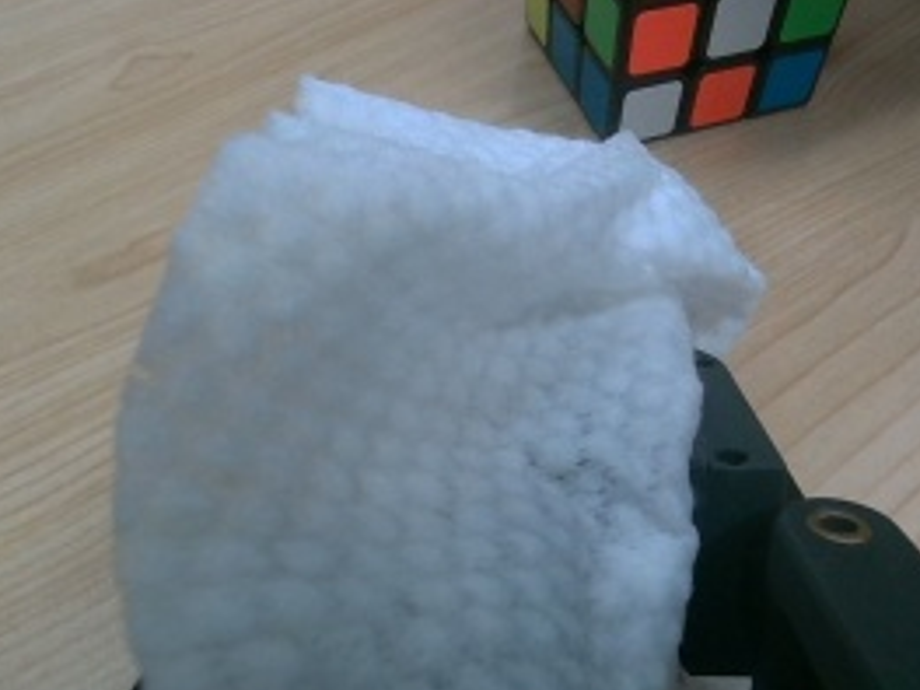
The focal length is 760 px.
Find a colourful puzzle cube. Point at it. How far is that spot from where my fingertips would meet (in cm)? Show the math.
Where the fingertips would meet: at (618, 426), depth ≈ 11.2 cm
Colourful puzzle cube: at (690, 36), depth ≈ 15.9 cm
Forward = object depth − fingertip depth = 15.9 − 11.2 = 4.7 cm
Right of the fingertips ≈ 2.0 cm
Down from the fingertips ≈ -7.9 cm
Distance = √(forward² + right² + down²) = √(4.7² + 2.0² + (-7.9)²) = 9.4 cm
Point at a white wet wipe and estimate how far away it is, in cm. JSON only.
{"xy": [404, 471], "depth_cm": 6.2}
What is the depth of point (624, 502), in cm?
7.1
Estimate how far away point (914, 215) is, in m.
0.171
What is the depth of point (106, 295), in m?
0.152
